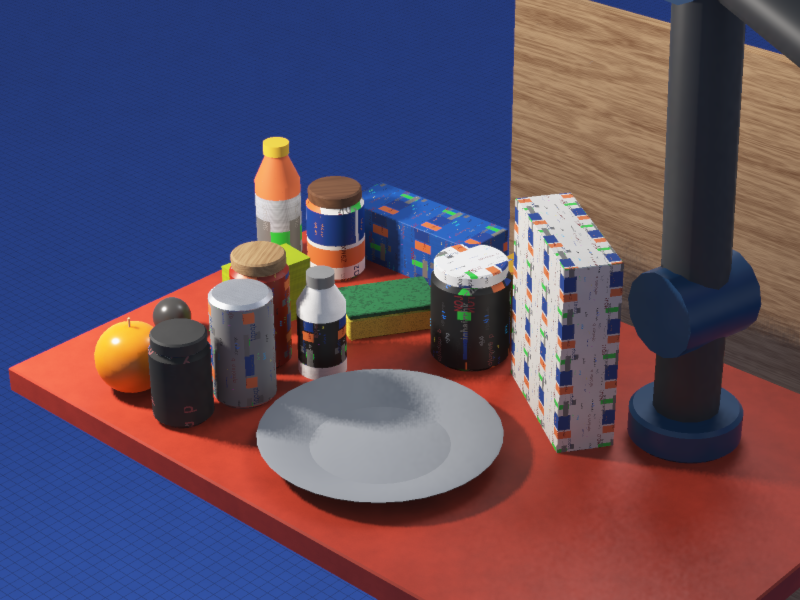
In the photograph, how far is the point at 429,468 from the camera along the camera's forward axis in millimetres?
1807

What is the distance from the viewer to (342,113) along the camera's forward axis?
452.8 cm

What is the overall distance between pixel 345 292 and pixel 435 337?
0.14 metres

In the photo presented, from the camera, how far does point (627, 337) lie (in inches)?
80.34

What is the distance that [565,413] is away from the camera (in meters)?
1.82

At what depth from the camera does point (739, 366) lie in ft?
7.95

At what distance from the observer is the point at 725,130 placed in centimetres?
168.3

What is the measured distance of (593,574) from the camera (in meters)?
1.66

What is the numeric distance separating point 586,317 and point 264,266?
35.5cm

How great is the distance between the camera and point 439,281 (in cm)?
194.6

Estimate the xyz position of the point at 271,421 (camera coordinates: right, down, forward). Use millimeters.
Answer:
(-129, 122, 1861)

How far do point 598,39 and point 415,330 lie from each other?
0.55 metres

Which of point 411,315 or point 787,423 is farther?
point 411,315

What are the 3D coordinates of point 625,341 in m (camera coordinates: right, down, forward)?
(0.248, 0.046, 2.033)

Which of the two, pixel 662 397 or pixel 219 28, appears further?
pixel 219 28

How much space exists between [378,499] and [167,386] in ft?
0.86

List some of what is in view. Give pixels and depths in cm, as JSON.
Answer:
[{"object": "box", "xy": [566, 321], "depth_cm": 176.6}]

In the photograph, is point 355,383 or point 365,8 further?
point 365,8
